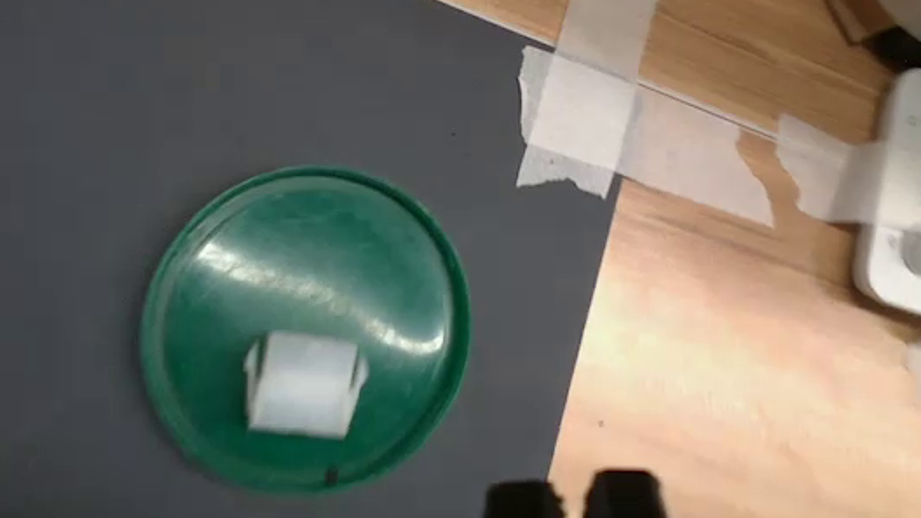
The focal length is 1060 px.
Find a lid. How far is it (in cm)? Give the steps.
Location: (306, 325)
Endpoints: (141, 321), (468, 339)
Size in pixels = sqrt((468 - 141)^2 + (339 - 321)^2) = 327 px
Actual size: about 8.8 cm
Distance = focal length * actual size / size in pixels = 1060 * 8.8 / 327 = 28.5 cm
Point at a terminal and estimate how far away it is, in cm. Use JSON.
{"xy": [299, 381], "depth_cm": 27.5}
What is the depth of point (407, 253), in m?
0.305
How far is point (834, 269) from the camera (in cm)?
36.7
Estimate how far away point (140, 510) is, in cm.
27.4
